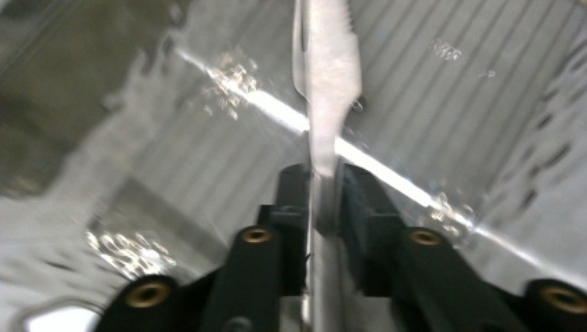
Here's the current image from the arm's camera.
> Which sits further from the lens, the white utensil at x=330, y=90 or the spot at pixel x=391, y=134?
The spot at pixel x=391, y=134.
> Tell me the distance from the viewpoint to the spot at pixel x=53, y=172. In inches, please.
Approximately 5.8 inches.
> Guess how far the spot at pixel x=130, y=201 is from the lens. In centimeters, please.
Approximately 14.6 centimeters.
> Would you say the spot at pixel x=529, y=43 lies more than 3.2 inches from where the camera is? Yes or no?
Yes.
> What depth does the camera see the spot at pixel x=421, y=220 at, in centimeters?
Approximately 13.9 centimeters.
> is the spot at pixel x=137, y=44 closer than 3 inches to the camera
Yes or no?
No.
